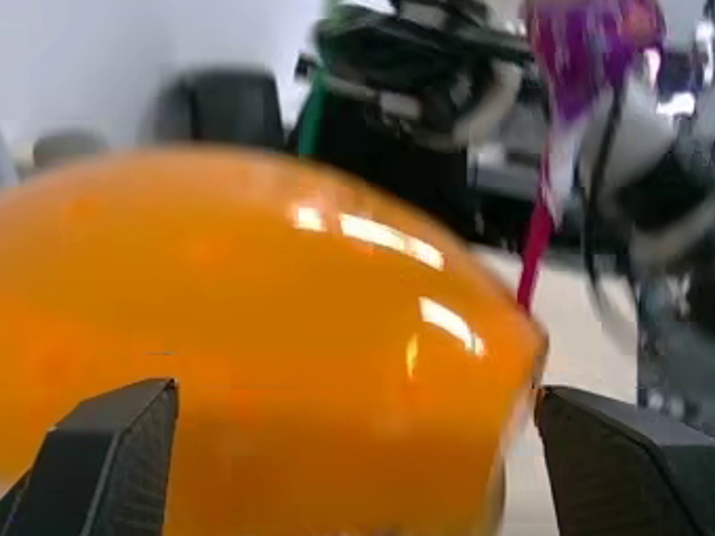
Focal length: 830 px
**Question:** Can you estimate how far the surface at column 339, row 190 is from the surface at column 678, row 440? (Unit: cm) Answer in JSON.
**Answer:** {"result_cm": 11.2}

**Question:** In three-dimensional space, how far apart are the surface at column 413, row 57 and the surface at column 341, row 223? (Unit: cm) Answer in JSON.
**Answer:** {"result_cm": 23.0}

**Question:** depth of the surface at column 339, row 190
(Unit: cm) Answer in JSON.
**Answer:** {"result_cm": 18.0}

**Question:** What distance separates the surface at column 470, row 85 from the camera? (Unit: cm) Answer in JSON.
**Answer:** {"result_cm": 37.6}

**Question:** Which of the two, the surface at column 413, row 57 or the surface at column 678, row 440, is further from the camera? Answer in JSON.
**Answer:** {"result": "surface at column 413, row 57"}

**Question:** Is it the case that the surface at column 341, row 223 is closer to the camera than the surface at column 613, row 196? Answer in JSON.
**Answer:** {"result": true}

**Question:** Please determine how far apart the surface at column 613, row 196 and the surface at column 409, row 509 are. (Unit: cm) Answer in JSON.
**Answer:** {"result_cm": 33.3}

**Question:** What's the distance from my viewpoint to the surface at column 409, row 509? (Unit: cm) Answer in JSON.
**Answer:** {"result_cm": 12.8}

